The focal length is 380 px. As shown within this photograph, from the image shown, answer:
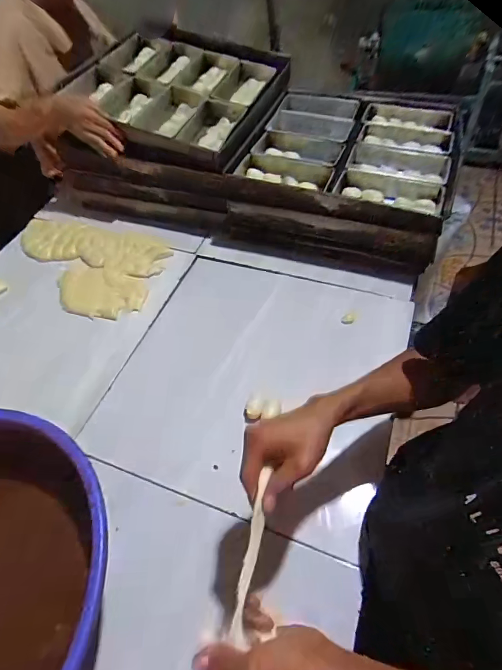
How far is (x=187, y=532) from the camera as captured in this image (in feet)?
1.961

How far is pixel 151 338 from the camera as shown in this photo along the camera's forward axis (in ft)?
2.684

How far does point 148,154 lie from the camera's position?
85.9 cm

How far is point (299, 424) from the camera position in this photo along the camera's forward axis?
1.268ft

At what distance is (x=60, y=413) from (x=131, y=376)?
0.511ft

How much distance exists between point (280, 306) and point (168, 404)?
0.335 meters

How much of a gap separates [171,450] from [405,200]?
0.742 metres

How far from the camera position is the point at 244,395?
2.963 ft

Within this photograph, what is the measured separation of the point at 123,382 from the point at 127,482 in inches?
10.74

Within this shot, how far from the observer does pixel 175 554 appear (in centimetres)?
57.9

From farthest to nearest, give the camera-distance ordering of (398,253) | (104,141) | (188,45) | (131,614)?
(188,45), (104,141), (398,253), (131,614)

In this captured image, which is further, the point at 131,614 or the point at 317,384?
the point at 317,384

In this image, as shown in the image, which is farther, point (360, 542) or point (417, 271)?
point (417, 271)

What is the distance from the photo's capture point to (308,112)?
1.019 m

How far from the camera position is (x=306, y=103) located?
1.014 metres

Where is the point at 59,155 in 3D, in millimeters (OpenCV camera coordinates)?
(-525, -491, 1038)

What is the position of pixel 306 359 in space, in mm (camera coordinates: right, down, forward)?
(131, 58, 892)

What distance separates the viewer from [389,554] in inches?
20.05

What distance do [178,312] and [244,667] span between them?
0.616 meters

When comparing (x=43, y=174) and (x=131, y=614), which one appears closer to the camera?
(x=131, y=614)

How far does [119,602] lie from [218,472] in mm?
372

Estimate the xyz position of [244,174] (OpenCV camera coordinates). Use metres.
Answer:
(-0.015, -0.364, 0.860)

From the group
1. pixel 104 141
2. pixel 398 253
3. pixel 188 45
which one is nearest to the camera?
pixel 398 253
